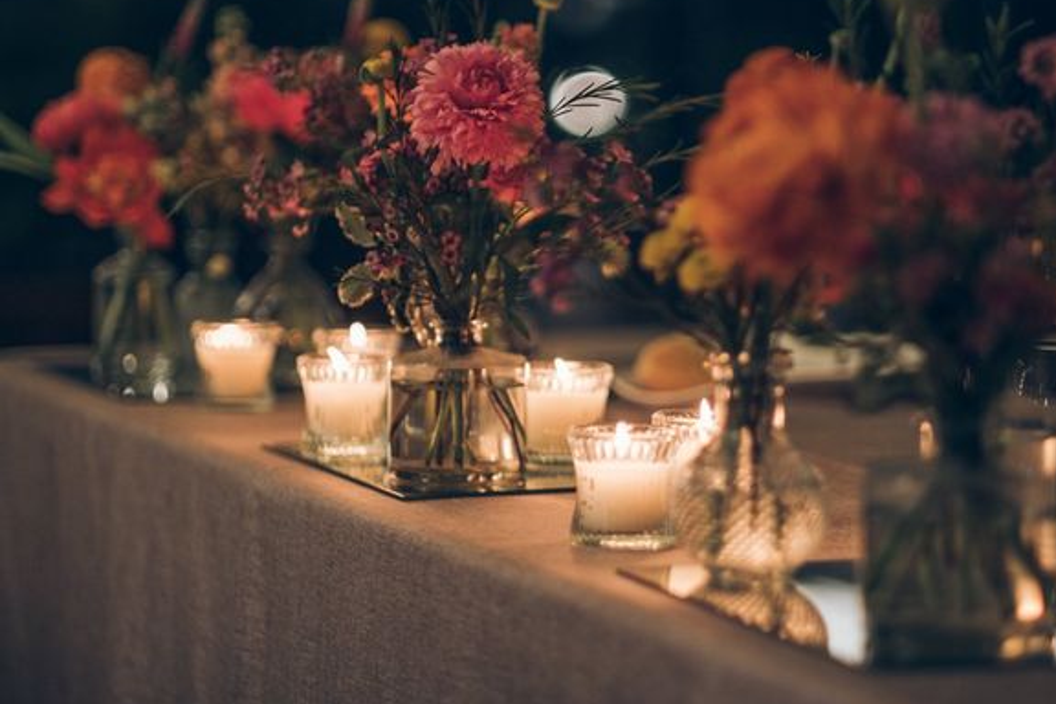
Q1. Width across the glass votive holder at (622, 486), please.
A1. 0.2ft.

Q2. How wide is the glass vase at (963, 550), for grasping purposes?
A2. 0.3ft.

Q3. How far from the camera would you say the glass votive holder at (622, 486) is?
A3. 5.6ft.

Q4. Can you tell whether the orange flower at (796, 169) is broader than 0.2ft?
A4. Yes.

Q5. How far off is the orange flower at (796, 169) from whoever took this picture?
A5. 4.5ft.

